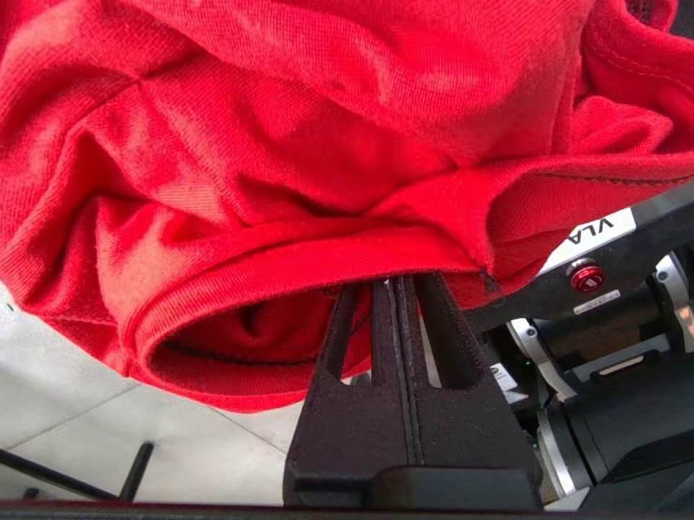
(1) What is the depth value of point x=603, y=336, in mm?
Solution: 492mm
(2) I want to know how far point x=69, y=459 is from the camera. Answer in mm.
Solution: 1008mm
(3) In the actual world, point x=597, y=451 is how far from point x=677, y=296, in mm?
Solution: 224mm
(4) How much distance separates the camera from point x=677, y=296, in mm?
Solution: 456mm
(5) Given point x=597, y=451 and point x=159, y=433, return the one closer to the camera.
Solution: point x=597, y=451
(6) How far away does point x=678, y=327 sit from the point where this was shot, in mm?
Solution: 480mm
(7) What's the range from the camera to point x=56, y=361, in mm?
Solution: 783mm
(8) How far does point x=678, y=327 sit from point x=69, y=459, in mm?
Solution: 1138mm
